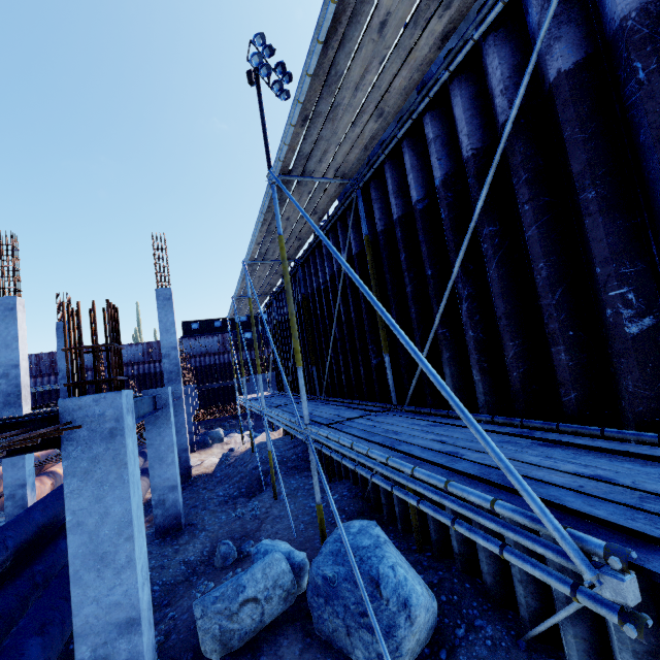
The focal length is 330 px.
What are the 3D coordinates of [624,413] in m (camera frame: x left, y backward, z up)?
(-2.30, -2.58, -0.65)

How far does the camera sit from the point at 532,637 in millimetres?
3424

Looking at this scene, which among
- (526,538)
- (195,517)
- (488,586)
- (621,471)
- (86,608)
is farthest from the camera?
(195,517)

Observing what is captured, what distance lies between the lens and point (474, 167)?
3551 mm

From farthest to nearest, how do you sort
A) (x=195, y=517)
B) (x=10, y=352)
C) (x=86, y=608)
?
(x=10, y=352) → (x=195, y=517) → (x=86, y=608)

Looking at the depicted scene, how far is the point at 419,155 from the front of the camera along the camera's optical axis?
4496 millimetres

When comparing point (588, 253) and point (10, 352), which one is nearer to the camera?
point (588, 253)

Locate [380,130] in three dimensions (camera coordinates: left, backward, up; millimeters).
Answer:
(-697, -4598, 2780)

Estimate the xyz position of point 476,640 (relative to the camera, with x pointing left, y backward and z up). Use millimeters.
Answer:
(-1618, -3633, -3423)

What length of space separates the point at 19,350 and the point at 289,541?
38.9ft

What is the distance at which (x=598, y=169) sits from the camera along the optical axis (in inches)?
99.6

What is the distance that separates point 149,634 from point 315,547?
2705 mm

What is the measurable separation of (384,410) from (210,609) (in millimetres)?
3344

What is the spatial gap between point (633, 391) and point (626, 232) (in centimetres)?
118

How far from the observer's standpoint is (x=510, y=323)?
3.36 metres

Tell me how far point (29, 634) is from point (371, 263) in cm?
682

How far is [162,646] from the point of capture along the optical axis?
15.2 ft

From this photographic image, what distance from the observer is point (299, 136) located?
446cm

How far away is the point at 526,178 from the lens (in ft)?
9.96

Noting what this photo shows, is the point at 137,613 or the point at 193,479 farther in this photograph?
the point at 193,479

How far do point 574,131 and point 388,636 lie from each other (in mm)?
4842

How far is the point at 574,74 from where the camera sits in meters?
2.61

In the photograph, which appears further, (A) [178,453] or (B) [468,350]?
(A) [178,453]
